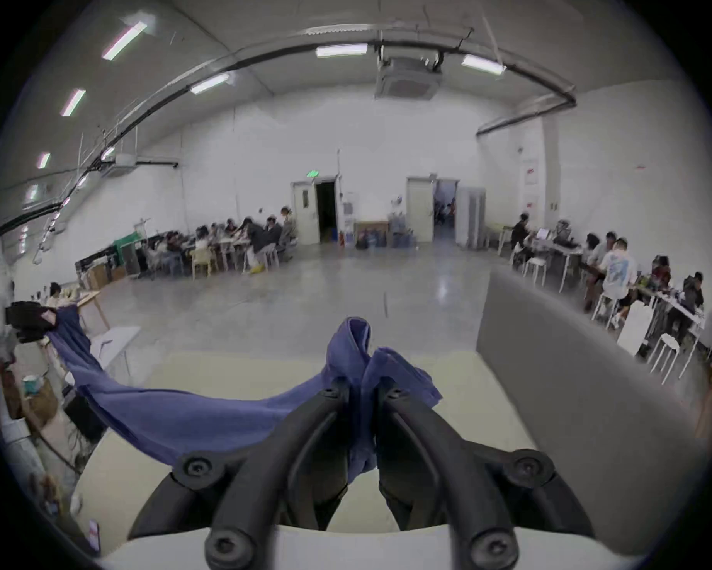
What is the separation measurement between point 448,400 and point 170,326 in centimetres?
348.2

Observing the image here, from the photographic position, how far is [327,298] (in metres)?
3.177

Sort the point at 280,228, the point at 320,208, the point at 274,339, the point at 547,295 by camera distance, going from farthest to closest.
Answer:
the point at 320,208
the point at 280,228
the point at 274,339
the point at 547,295

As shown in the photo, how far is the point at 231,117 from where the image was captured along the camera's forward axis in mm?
5218

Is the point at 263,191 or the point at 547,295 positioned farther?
the point at 263,191

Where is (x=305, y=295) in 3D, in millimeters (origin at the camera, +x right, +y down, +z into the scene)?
(-775, 158, 3311)

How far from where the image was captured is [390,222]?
248.84 inches

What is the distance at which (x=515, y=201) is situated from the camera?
6016mm

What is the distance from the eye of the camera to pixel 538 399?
1.782 ft

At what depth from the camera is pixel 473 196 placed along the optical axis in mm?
5320

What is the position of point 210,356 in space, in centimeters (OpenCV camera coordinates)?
(-92.1, 44.1, 114.6)

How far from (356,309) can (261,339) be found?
1.206 meters

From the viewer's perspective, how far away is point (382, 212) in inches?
256.52

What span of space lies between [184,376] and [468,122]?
861.0cm

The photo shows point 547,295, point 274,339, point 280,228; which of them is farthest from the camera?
point 280,228

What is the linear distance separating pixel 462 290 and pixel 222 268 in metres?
5.525

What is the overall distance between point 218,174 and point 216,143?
1.150 meters

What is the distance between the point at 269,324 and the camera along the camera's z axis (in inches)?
98.99

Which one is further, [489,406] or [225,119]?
[225,119]

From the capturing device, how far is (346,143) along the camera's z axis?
227.56 inches

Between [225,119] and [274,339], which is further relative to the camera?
[225,119]

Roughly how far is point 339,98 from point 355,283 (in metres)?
5.928

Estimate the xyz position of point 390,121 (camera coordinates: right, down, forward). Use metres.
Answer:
(1.030, -4.988, 5.489)
